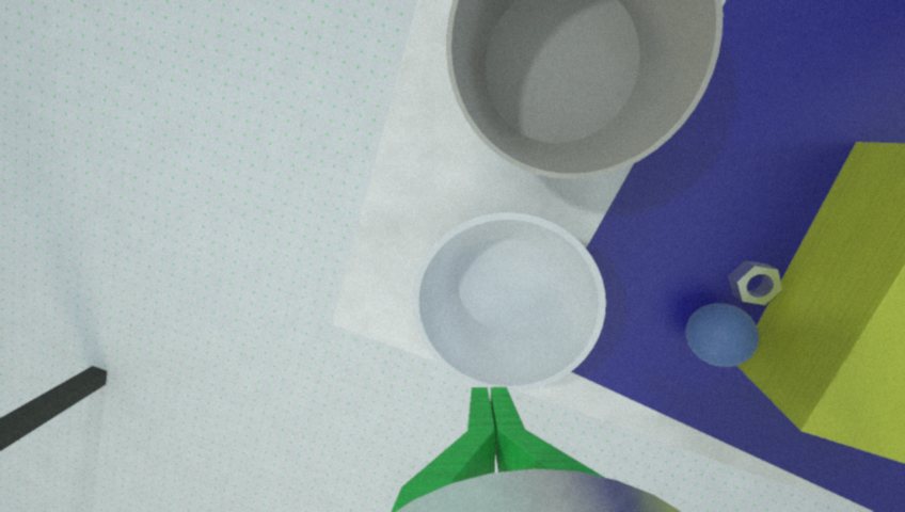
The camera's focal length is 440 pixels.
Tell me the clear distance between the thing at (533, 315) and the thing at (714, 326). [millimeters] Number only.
70
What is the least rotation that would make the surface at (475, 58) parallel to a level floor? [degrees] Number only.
79
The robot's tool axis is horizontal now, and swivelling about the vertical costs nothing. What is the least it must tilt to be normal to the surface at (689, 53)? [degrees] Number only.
10
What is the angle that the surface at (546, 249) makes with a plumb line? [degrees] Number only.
35
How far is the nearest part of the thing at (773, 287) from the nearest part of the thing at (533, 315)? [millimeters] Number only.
100
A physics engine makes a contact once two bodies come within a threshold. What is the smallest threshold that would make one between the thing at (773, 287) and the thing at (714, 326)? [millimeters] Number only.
6
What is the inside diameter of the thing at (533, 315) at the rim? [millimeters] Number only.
116
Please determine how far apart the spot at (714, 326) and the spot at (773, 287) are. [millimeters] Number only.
53
